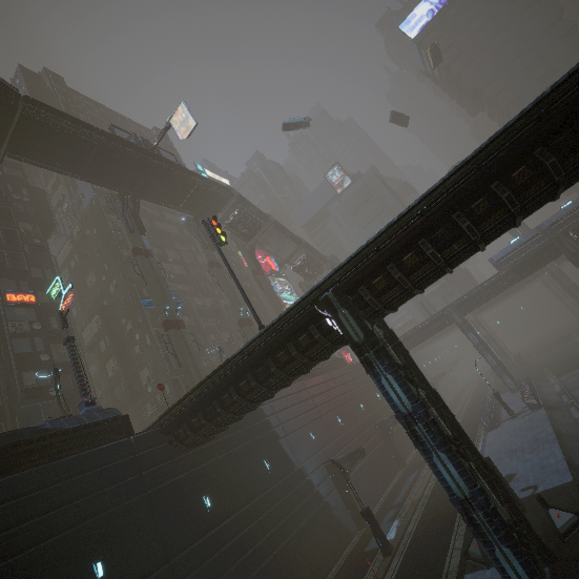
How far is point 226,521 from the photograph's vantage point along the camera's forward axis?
1806 cm

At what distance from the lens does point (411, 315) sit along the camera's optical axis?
229ft

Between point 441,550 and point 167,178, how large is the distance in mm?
39262

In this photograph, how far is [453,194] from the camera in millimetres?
11380

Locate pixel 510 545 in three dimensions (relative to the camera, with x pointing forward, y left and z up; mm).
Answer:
(10470, -6739, -7868)

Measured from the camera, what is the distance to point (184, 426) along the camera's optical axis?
693 inches

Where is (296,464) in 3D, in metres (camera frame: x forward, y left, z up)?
(25.00, -0.51, -13.18)

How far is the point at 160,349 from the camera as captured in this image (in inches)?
1353

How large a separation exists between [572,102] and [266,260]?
6227 centimetres

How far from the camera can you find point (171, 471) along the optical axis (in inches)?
691

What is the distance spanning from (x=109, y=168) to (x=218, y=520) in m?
32.3

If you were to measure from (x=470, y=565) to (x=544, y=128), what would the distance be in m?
16.8

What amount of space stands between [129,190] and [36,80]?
37.4 m

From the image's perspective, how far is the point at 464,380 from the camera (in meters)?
79.6

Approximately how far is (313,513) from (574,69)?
2589 centimetres

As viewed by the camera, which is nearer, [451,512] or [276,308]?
[451,512]

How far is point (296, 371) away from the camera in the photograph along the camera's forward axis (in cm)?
1522

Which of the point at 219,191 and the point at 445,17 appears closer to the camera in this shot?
the point at 219,191

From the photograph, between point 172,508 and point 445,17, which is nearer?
point 172,508

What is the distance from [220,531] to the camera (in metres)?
17.4

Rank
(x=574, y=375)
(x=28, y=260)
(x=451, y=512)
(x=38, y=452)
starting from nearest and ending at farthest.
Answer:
(x=38, y=452) < (x=451, y=512) < (x=28, y=260) < (x=574, y=375)

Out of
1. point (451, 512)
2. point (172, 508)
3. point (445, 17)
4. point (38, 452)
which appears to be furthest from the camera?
point (445, 17)

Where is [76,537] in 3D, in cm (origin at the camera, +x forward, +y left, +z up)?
(1300, 864, -1004)
